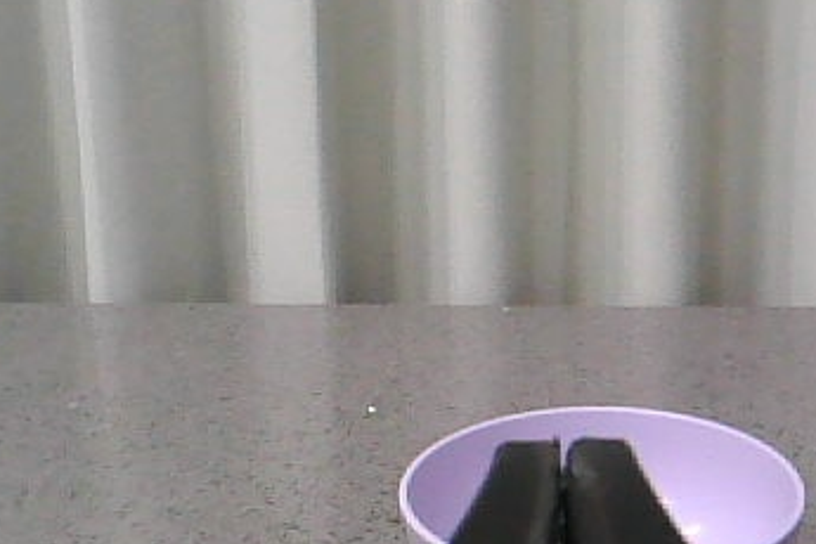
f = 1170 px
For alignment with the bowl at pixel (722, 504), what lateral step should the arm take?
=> right 5.8 centimetres
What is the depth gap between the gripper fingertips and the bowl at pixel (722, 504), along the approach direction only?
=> 25.9 centimetres
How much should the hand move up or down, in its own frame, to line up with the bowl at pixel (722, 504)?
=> down 17.5 centimetres
